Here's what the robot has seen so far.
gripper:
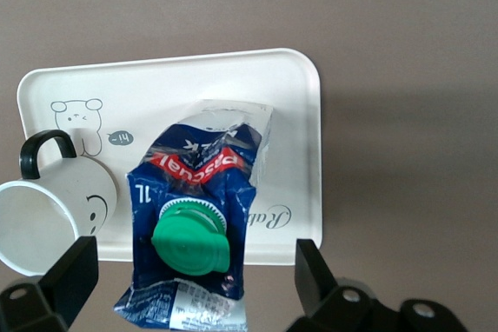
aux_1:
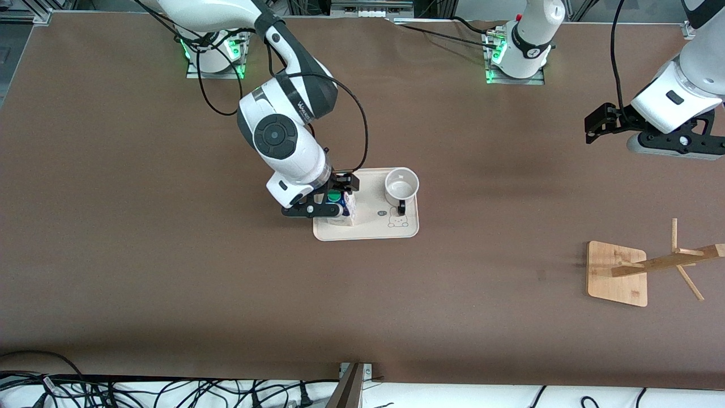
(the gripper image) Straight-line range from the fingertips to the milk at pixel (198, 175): 35 millimeters.
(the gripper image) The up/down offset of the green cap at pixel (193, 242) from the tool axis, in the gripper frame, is 14 millimeters up.
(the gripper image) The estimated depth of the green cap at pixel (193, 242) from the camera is 140 millimeters.
